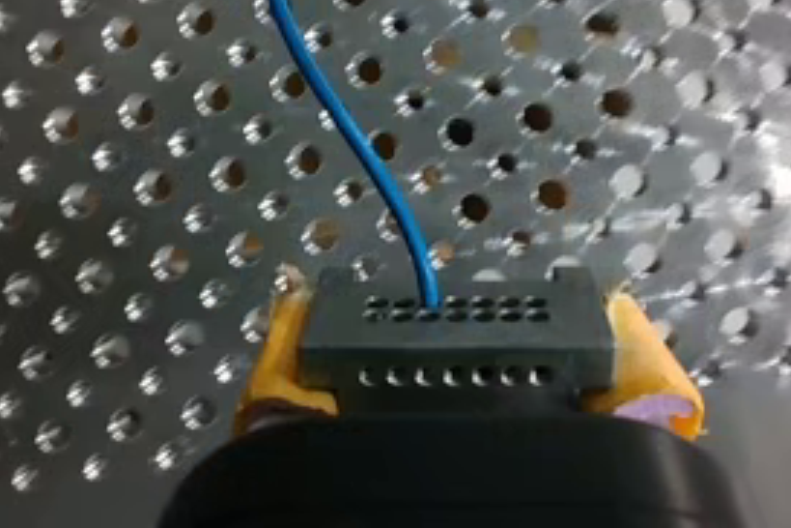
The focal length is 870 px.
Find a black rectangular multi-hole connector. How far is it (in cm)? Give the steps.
Pixel: (508, 352)
Opposite edges: (302, 342), (612, 338)
Apparent span = sqrt((612 - 302)^2 + (342 - 338)^2) = 310 px
True span ≈ 4.0 cm
Distance from the camera = focal length * true span / apparent span = 870 * 4.0 / 310 = 11.2 cm
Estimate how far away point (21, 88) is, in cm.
22.6
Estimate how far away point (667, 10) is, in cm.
21.5
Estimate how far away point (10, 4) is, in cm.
22.5
